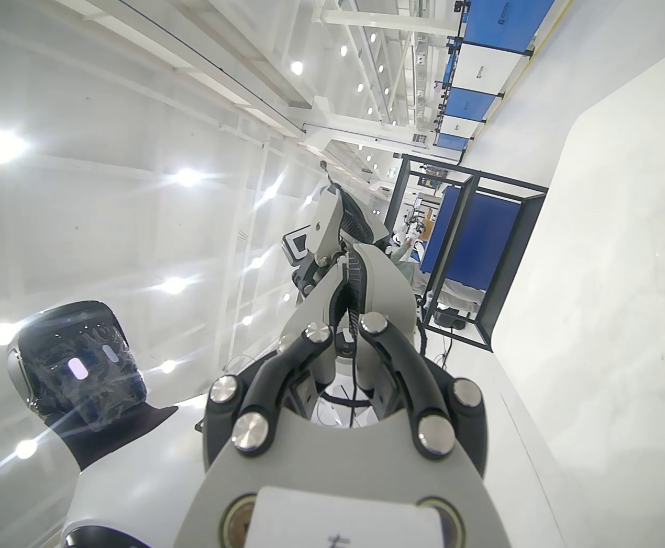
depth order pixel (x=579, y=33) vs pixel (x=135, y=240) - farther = pixel (x=135, y=240)
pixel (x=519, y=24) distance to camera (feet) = 9
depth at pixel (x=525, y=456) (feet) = 4
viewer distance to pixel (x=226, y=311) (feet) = 15
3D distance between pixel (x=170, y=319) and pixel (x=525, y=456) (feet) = 14
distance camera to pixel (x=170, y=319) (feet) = 12
